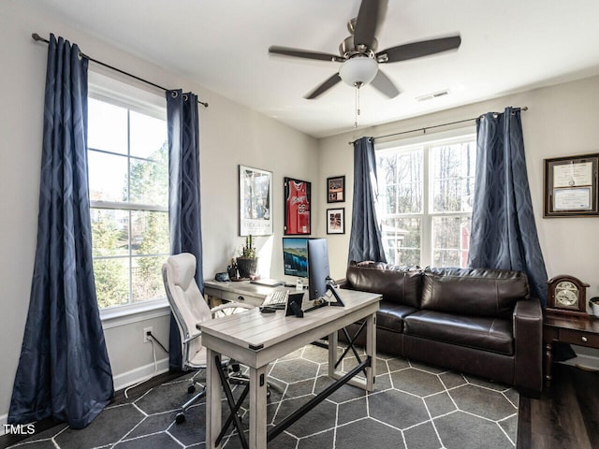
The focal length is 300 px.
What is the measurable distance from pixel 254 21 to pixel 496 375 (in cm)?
326

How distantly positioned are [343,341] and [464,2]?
3144 millimetres

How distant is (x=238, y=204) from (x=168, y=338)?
1.54 m

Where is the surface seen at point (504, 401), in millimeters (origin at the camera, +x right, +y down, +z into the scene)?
(1510, 1310, 2234)

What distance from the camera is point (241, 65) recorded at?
2658 mm

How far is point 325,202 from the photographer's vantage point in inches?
185

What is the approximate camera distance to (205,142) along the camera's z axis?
10.3ft

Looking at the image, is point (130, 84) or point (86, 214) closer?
point (86, 214)

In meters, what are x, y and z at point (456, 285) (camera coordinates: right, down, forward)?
(1.61, 0.63, 3.12)

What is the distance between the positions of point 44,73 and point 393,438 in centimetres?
331

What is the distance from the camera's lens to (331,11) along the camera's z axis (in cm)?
199

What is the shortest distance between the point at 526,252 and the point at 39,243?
4075mm

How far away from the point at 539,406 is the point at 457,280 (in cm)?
122

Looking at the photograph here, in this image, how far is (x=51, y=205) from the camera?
2.01 metres

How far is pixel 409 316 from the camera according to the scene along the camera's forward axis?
2924 mm

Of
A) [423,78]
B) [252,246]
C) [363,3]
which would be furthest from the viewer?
[252,246]

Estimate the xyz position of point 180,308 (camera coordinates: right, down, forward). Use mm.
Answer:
(-801, 562, 2031)

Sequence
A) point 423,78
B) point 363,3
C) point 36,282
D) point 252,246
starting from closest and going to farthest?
point 363,3
point 36,282
point 423,78
point 252,246

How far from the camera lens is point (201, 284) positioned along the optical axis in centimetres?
284

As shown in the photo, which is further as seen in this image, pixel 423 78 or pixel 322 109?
pixel 322 109

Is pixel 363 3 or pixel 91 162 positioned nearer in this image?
pixel 363 3

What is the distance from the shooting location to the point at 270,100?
3393 mm

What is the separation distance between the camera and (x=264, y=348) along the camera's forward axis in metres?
1.43
